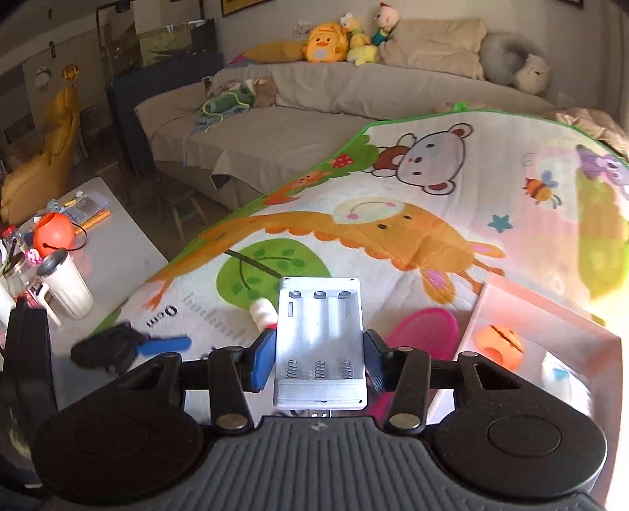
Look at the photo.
What distance separates the play mat at pixel x=393, y=244 from the camera? Reply in plain English.
Maybe 0.42 m.
When you look at this picture and think about how far things are from the camera, which would you say is nearer, the open cardboard box at pixel x=550, y=310 or the white battery charger at pixel x=320, y=342? Reply in plain English.
The white battery charger is closer.
Taking the orange ball at pixel x=499, y=346 as the closer one, how much farther is the surface at x=365, y=171? Reply in plain English.
Close to 0.46 m.
How far away from the viewer does the surface at x=241, y=85 sit? Reply in plain English.
I'd say 1.52 m.
the depth at the surface at x=526, y=65? Reply in plain English.
Around 0.72 m.
Tell me how far into the scene the surface at x=564, y=205 sits, measured from the camera. Reply in plain English.
Its depth is about 0.36 m.
